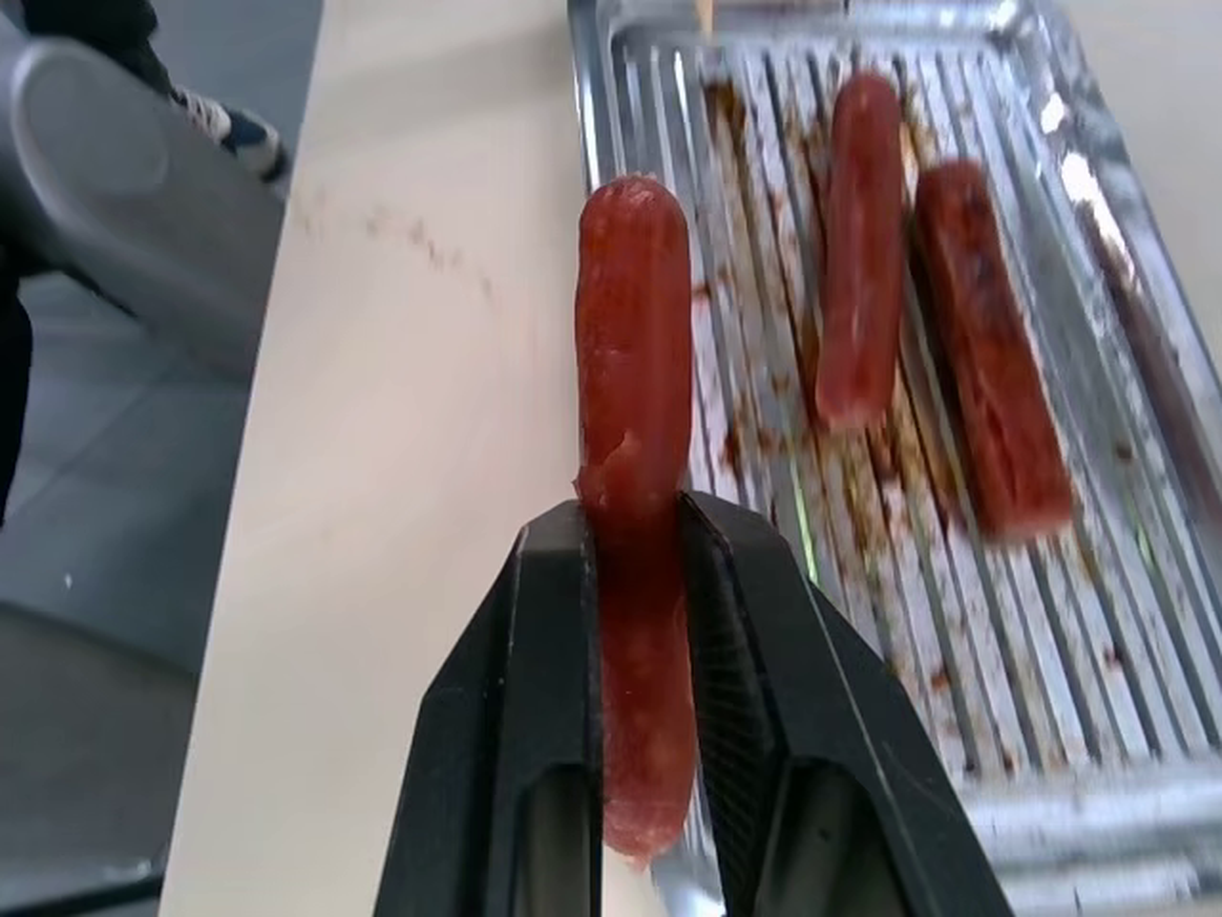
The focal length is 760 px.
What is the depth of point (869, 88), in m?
0.194
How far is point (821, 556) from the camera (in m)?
0.175
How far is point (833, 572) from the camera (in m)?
0.174
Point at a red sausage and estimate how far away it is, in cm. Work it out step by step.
Position in the image: (634, 365)
Edges: (630, 176), (641, 862)
Span in pixels = sqrt((641 - 630)^2 + (862 - 176)^2) = 686 px
Actual span ≈ 9.2 cm
Distance from the camera = focal length * actual span / span in pixels = 760 * 9.2 / 686 = 10.2 cm
